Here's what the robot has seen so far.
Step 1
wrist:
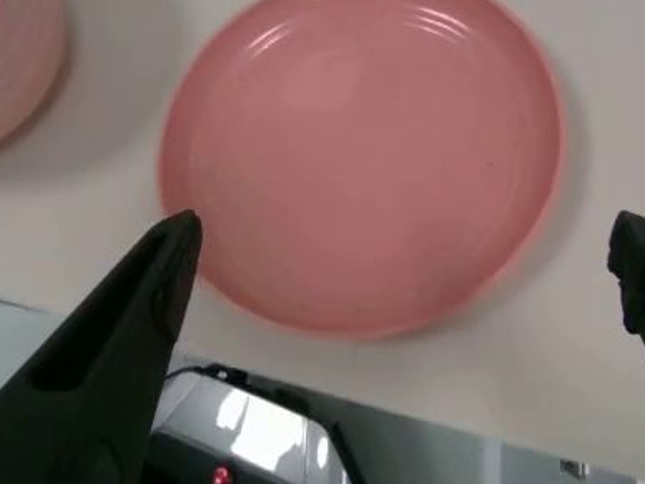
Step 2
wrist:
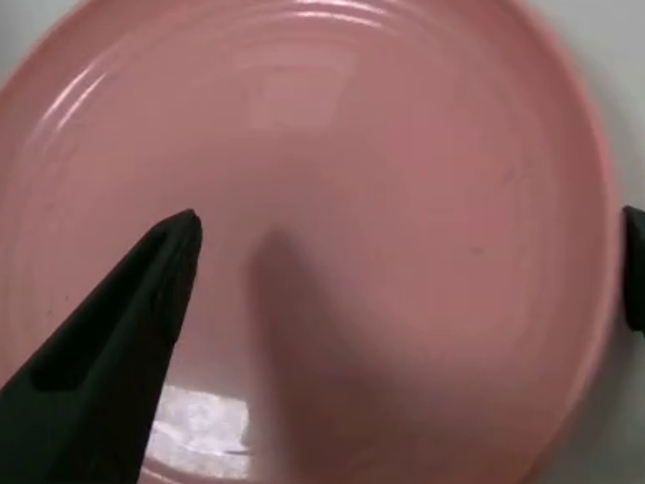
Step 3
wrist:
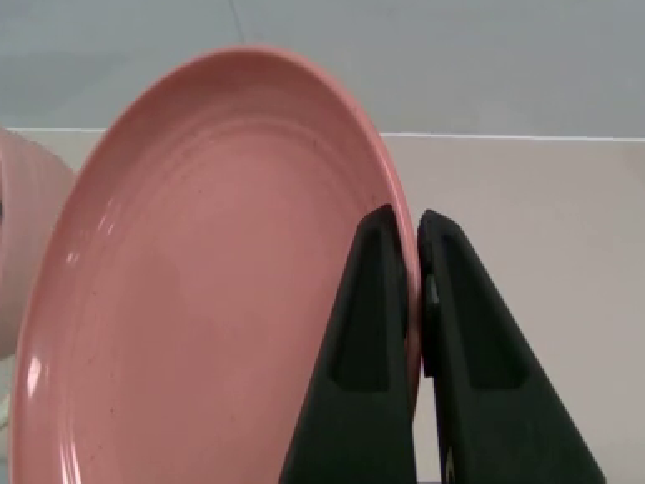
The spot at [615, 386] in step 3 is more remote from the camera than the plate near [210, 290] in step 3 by two hundred ten millimetres.
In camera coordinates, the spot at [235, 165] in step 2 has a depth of one hundred fifty-eight millimetres.
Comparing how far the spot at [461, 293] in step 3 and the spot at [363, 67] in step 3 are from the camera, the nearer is the spot at [461, 293] in step 3.
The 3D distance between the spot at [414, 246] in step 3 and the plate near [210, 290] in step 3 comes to eighty-six millimetres.
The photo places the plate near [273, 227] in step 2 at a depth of one hundred forty-nine millimetres.
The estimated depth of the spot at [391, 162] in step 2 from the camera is one hundred forty-three millimetres.
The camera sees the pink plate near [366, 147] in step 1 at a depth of two hundred fifty-three millimetres.
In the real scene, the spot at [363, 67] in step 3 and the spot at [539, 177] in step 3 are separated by two hundred eighty-nine millimetres, point to point.
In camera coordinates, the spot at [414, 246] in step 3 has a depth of one hundred ten millimetres.
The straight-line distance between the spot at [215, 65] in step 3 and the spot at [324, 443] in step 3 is one hundred twenty-eight millimetres.
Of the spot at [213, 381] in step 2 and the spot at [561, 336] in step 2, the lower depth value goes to the spot at [561, 336] in step 2.
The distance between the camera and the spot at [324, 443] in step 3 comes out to seventy millimetres.
